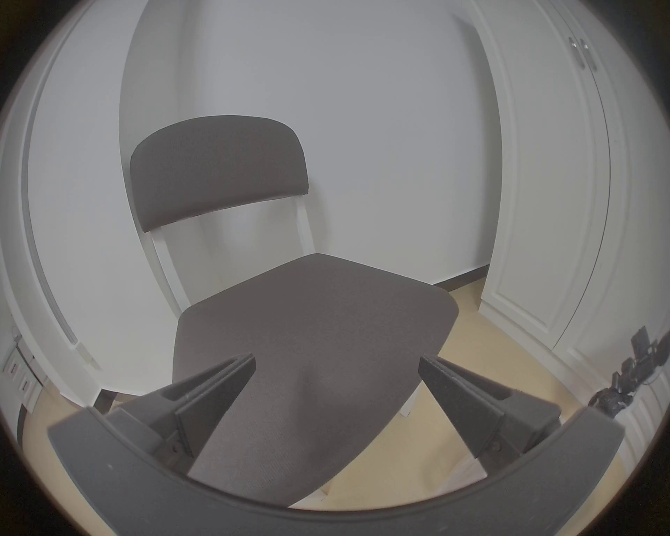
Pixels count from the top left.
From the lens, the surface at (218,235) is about 0.521 meters away.
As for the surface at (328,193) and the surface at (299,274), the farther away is the surface at (328,193).
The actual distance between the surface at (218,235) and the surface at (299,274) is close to 0.359 meters.
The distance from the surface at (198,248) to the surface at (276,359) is 0.533 meters.
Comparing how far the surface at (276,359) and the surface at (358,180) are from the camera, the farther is the surface at (358,180).
